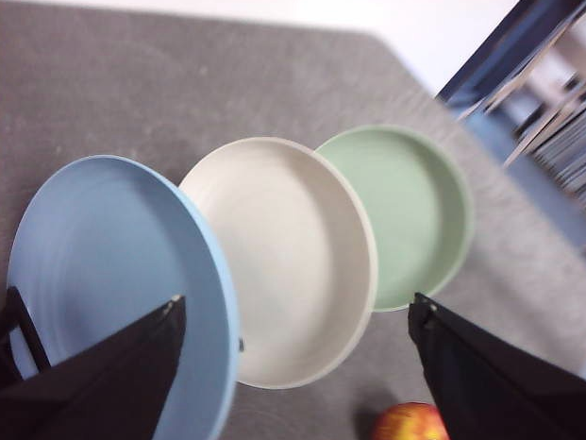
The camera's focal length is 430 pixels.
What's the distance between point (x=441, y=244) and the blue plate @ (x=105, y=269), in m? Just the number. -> 0.309
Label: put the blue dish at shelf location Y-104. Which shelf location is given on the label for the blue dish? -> Y-104
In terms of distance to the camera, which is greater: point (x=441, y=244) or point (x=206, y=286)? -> point (x=441, y=244)
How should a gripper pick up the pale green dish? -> Grip it gently by the rim
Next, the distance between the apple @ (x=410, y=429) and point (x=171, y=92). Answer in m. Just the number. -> 0.489
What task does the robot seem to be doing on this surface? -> Handling or arranging dishes
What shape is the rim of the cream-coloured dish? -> Round
